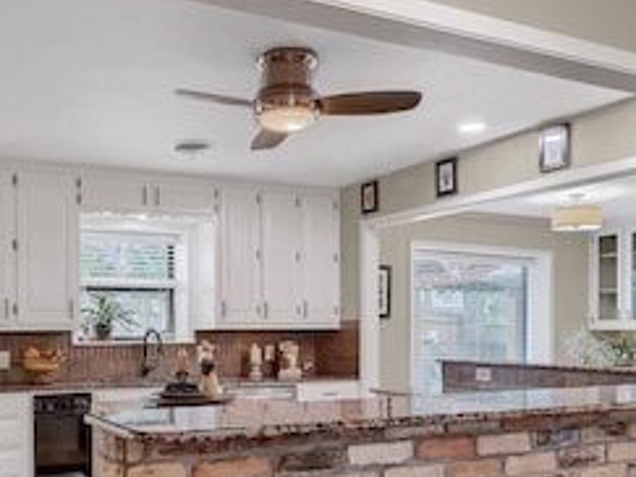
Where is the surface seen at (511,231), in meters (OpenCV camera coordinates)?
(1.92, -0.01, 7.88)

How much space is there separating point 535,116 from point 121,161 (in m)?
2.60

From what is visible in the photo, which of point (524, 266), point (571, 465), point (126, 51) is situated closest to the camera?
point (571, 465)

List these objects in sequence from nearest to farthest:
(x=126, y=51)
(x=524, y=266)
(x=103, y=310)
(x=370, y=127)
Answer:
(x=126, y=51)
(x=370, y=127)
(x=103, y=310)
(x=524, y=266)

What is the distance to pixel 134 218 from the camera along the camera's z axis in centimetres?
550

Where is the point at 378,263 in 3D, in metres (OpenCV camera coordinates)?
(0.47, 0.25, 6.36)

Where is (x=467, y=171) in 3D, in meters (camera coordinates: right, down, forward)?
(0.93, -0.40, 5.03)

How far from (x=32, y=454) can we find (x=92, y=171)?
6.67ft

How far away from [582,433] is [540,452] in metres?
0.18

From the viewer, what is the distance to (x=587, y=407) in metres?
2.13

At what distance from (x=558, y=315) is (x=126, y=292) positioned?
4785 millimetres

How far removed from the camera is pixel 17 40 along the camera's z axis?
2.89 metres

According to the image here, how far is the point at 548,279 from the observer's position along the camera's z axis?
8113mm

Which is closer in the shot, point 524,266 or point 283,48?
point 283,48

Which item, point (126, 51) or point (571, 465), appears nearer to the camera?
point (571, 465)

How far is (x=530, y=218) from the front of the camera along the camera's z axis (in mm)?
7966

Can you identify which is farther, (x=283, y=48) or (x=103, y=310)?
(x=103, y=310)

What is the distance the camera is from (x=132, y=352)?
5.37 meters

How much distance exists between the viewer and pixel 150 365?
5.38 metres

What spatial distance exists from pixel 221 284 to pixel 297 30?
288cm

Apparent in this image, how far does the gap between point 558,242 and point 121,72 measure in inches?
237

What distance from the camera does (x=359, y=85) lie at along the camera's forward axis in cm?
365

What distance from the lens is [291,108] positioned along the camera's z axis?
3.03 metres
